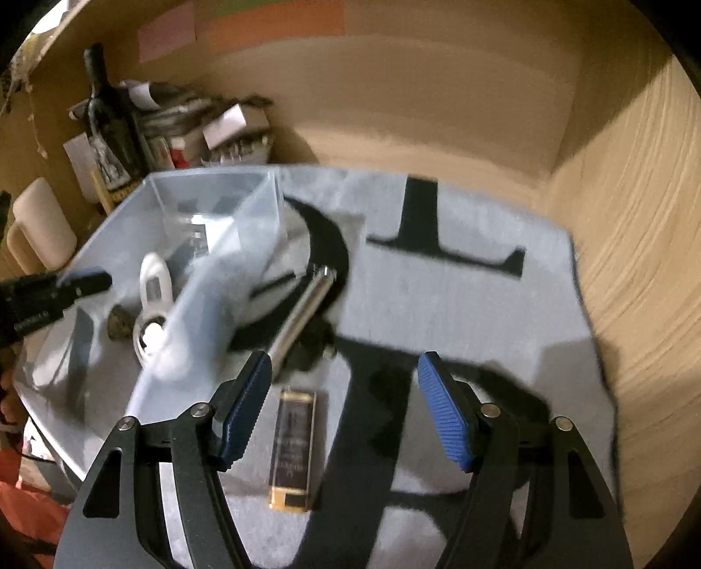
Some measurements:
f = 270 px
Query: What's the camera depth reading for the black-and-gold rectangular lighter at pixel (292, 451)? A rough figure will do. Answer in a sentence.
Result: I'd estimate 0.14 m.
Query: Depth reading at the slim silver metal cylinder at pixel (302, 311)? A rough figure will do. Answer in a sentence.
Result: I'd say 0.20 m.
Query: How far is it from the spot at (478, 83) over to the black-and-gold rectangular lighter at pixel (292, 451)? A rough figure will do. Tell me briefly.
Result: ~0.42 m
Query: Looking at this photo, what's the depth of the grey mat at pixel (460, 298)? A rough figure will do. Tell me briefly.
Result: 0.22 m.
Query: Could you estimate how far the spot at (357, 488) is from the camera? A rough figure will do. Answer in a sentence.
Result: That's 0.13 m.
